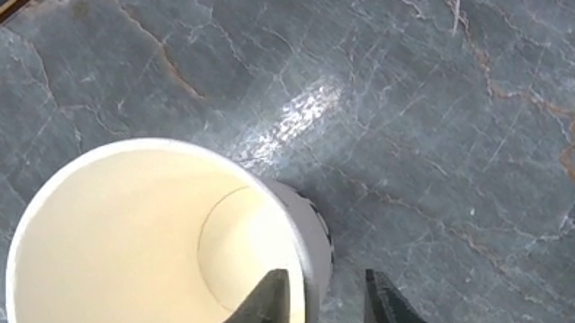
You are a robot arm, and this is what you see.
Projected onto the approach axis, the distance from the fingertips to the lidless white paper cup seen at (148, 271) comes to 0.035 metres.
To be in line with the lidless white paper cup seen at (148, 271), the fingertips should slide 0.065 metres left.
